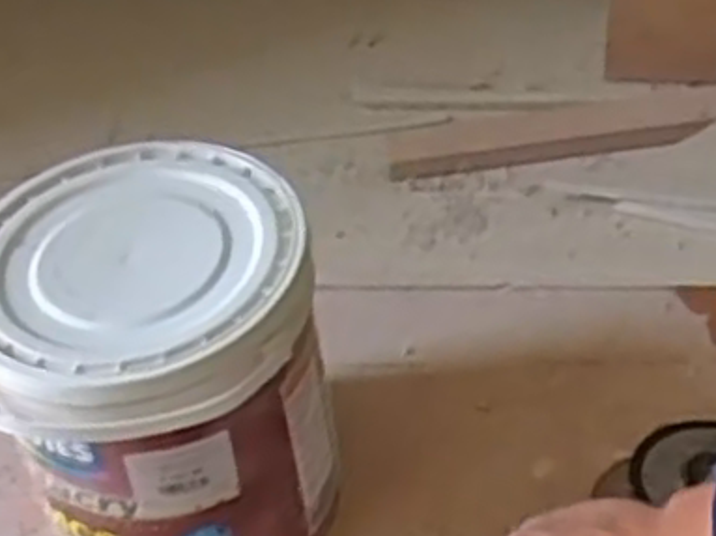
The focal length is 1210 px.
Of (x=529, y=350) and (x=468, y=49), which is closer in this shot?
(x=529, y=350)

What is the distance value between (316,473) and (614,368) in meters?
0.226

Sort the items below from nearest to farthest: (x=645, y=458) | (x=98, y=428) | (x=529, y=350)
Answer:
(x=98, y=428) < (x=645, y=458) < (x=529, y=350)

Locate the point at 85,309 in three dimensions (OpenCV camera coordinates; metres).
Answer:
(-0.130, 0.019, 0.580)

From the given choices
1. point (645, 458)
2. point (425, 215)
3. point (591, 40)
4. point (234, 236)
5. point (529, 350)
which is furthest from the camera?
point (591, 40)

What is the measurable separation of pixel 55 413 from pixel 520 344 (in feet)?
1.165

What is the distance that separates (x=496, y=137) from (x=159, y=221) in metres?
0.424

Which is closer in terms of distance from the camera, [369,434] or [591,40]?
[369,434]

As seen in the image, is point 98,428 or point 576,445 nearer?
point 98,428

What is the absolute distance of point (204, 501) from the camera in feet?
1.986

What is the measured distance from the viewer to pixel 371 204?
0.940m

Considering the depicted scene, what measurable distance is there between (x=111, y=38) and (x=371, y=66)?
0.321 metres

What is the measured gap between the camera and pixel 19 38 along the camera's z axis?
48.93 inches

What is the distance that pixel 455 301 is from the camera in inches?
33.39

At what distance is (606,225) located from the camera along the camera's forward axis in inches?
34.91

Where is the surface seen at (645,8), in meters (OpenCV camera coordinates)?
(0.241, -0.217, 0.995)

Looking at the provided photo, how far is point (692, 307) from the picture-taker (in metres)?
0.816

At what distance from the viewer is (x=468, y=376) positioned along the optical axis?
2.575 feet

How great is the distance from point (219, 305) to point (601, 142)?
1.572 feet

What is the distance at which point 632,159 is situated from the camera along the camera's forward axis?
0.933m

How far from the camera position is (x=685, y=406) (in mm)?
753

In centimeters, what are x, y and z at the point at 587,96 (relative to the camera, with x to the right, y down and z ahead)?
(19.5, -14.6, 101.4)

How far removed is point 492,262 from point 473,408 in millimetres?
144
